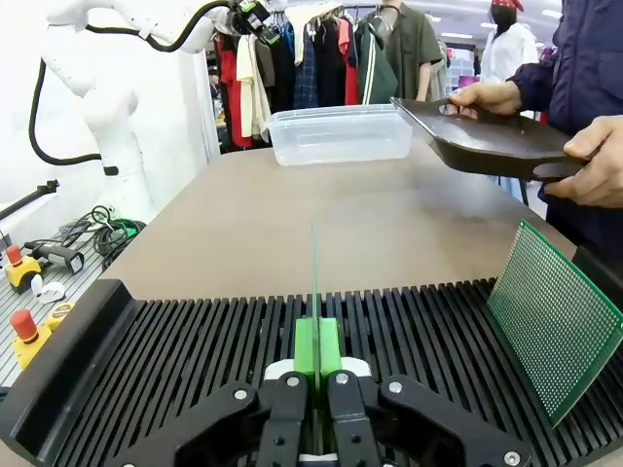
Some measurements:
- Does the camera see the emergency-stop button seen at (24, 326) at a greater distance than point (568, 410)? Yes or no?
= yes
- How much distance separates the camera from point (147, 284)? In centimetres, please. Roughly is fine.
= 36
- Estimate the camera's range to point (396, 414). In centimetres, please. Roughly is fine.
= 9
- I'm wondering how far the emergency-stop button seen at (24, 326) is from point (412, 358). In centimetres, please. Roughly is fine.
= 49
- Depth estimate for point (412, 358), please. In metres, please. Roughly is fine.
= 0.21
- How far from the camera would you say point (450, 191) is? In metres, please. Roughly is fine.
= 0.55
